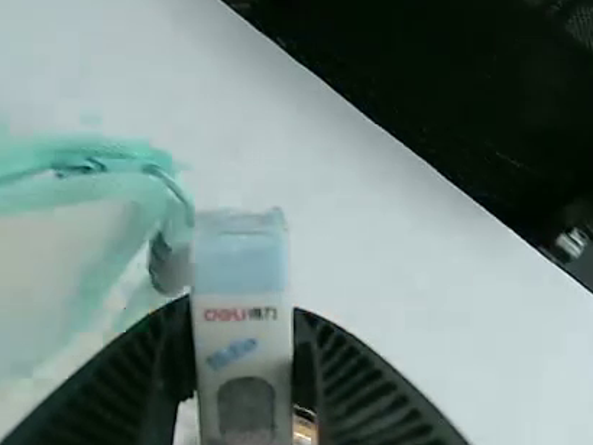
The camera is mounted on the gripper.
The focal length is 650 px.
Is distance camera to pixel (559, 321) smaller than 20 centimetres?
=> No.
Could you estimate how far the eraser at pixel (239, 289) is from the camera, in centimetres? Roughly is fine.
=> 12 centimetres.
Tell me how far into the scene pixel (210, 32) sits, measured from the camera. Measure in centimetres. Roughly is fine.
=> 51 centimetres.
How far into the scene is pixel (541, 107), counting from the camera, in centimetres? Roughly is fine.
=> 65 centimetres.
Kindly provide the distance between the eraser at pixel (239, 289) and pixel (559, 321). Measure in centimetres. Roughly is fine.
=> 44 centimetres.
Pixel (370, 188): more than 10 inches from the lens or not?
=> Yes.
